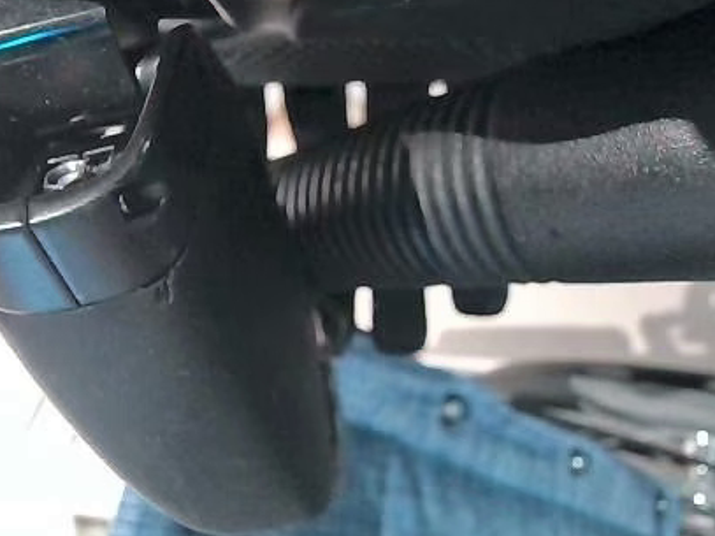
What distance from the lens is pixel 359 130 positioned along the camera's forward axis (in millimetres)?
79

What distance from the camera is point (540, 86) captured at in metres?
0.07

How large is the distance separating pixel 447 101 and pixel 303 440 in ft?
0.18

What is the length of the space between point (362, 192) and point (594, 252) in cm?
3.1

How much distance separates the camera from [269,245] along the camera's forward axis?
0.07m

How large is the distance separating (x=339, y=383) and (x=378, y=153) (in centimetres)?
13.0

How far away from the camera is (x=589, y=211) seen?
6.4 centimetres

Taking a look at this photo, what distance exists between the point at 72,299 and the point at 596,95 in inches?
2.52

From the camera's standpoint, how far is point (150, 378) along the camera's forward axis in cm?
6.7

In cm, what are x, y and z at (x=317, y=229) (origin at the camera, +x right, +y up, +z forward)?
(-0.6, 0.6, 7.9)

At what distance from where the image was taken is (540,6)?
5.6cm

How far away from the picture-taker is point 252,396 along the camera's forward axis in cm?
7.4

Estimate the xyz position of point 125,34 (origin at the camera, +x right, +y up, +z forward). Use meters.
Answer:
(-0.024, 0.024, 0.052)

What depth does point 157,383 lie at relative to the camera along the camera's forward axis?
0.221 feet

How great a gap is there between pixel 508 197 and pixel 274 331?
3.6 centimetres

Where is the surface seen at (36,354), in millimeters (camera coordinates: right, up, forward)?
(-41, -11, 65)

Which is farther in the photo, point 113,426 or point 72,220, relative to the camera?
point 113,426

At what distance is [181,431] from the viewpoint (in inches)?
2.90
